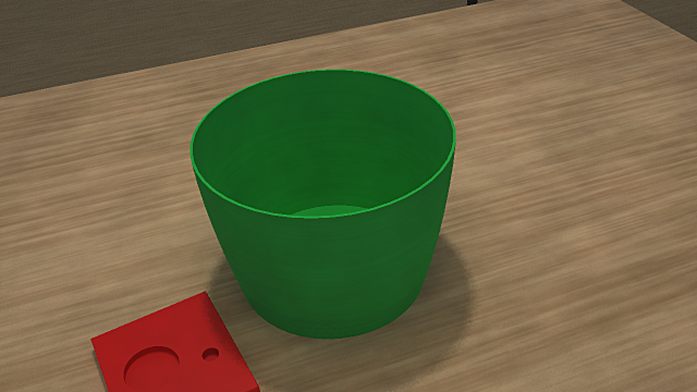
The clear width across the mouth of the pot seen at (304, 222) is 14.7 centimetres.
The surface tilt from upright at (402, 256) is 6°.
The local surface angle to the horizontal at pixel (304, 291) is 82°.
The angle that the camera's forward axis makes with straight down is 51°.
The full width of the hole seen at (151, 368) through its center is 3.1 centimetres.
